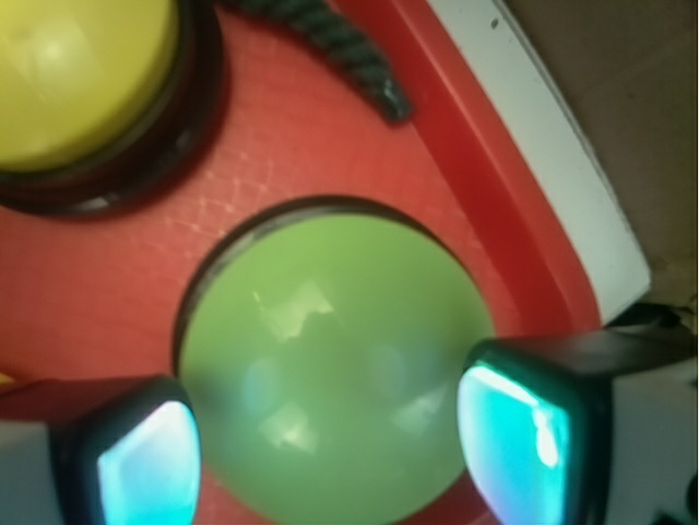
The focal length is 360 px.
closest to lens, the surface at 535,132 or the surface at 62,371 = The surface at 62,371.
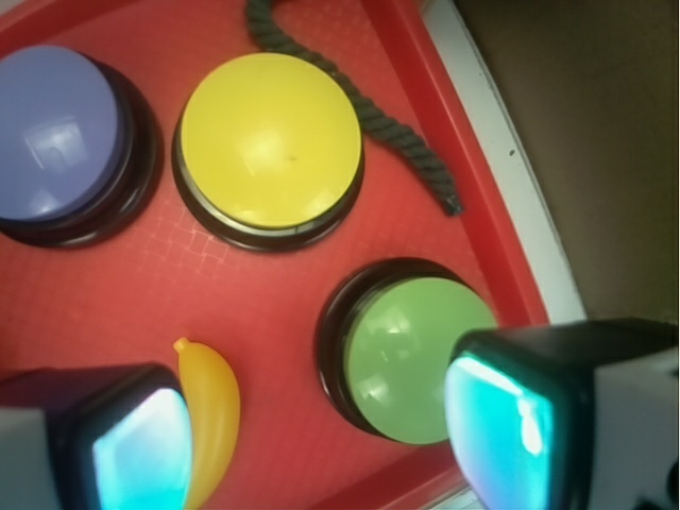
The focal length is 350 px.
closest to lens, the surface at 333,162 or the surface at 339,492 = The surface at 333,162.
